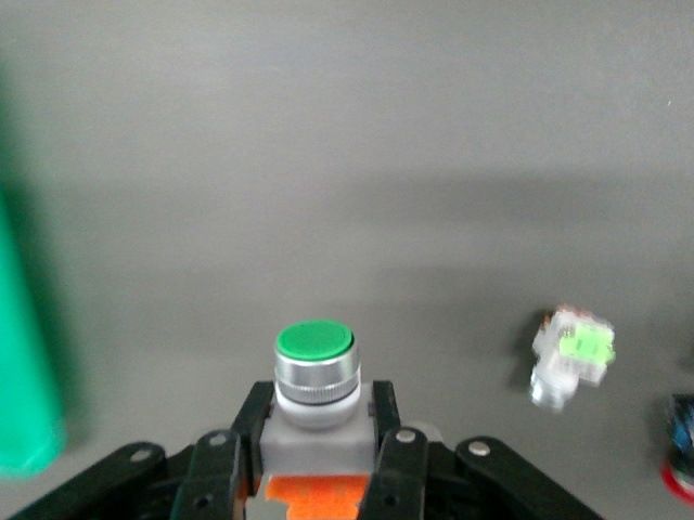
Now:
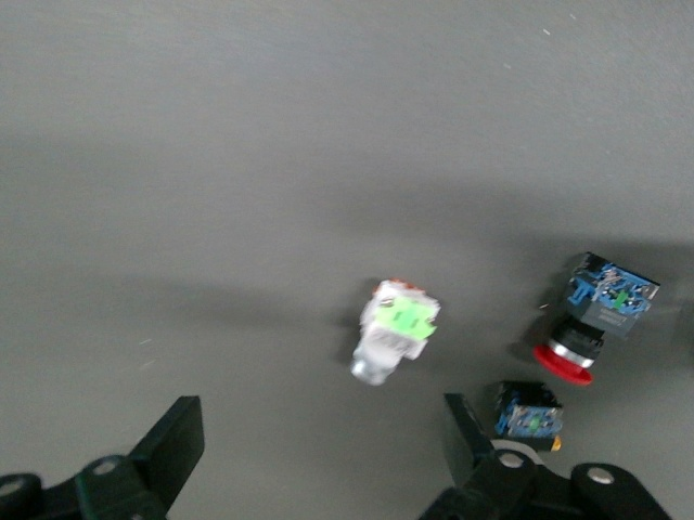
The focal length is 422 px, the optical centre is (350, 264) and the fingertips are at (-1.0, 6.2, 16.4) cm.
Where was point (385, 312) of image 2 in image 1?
[566, 342]
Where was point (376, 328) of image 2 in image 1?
[560, 357]
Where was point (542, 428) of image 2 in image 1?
out of view
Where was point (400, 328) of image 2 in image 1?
[582, 355]
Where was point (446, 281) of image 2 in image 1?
[612, 305]
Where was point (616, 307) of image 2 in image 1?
out of view
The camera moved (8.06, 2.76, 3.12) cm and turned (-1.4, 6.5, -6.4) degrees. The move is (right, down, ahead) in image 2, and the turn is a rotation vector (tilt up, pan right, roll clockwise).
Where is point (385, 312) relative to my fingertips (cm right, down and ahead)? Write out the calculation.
In image 1: (566, 342)
Lens distortion: small
With the camera's turn undone = (566, 342) rotated by (1.4, -6.5, 6.4) degrees = (499, 348)
Parallax in x = 499 − 385 = 114 px
Pixels from centre = 499 − 350 = 149 px
Depth = (focal length × move right − pixels from centre × move ahead) / parallax = (422 × 8.06 − 149 × 3.12) / 114 = (3401.32 − 464.88) / 114 = 2936.44 / 114 = 25.8 cm
Right of the camera = (x − centre x) × depth / focal length = (385 − 350) × 25.8 / 422 = 2.1 cm
Down from the camera = (y − centre y) × depth / focal length = (312 − 264) × 25.8 / 422 = 2.9 cm
Offset = (right, down, depth) − fingertips = (2.1, 2.9, 25.8) − (-1.0, 6.2, 16.4) = (3.1, -3.3, 9.4) cm
Is that point where the fingertips would close? no
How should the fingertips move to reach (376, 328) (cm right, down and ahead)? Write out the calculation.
In image 1: (560, 357)
Lens distortion: small
With the camera's turn undone = (560, 357) rotated by (1.4, -6.5, 6.4) degrees = (492, 361)
Parallax in x = 492 − 376 = 116 px
Pixels from centre = 492 − 350 = 142 px
Depth = (focal length × move right − pixels from centre × move ahead) / parallax = (422 × 8.06 − 142 × 3.12) / 116 = (3401.32 − 443.04) / 116 = 2958.28 / 116 = 25.5 cm
Right of the camera = (x − centre x) × depth / focal length = (376 − 350) × 25.5 / 422 = 1.6 cm
Down from the camera = (y − centre y) × depth / focal length = (328 − 264) × 25.5 / 422 = 3.9 cm
Offset = (right, down, depth) − fingertips = (1.6, 3.9, 25.5) − (-1.0, 6.2, 16.4) = (2.6, -2.3, 9.1) cm
Is that point where the fingertips would close? no
